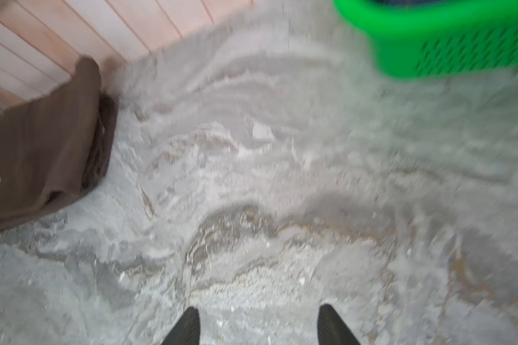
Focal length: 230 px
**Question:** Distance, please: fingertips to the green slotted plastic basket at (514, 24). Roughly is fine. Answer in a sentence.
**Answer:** I'd put it at 226 millimeters.

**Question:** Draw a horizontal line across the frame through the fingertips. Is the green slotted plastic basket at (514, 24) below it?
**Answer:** No.

